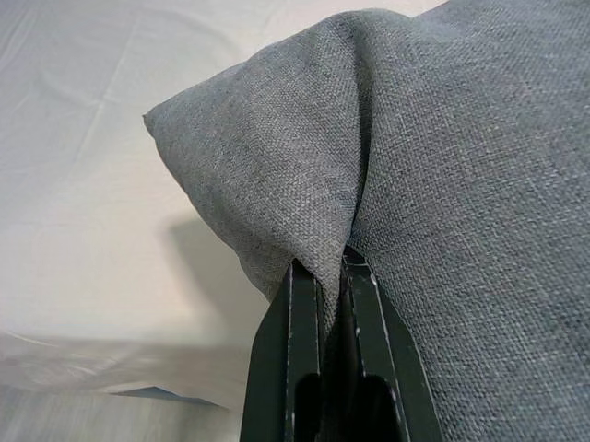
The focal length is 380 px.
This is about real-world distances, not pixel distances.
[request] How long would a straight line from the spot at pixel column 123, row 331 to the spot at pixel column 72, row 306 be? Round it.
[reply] 3 inches
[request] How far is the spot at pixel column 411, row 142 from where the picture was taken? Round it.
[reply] 4 inches
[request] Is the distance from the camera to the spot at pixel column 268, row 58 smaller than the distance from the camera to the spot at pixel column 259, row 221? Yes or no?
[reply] no
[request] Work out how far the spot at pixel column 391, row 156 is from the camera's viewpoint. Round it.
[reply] 4 inches
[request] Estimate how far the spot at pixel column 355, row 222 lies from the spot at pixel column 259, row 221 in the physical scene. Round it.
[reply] 1 inch
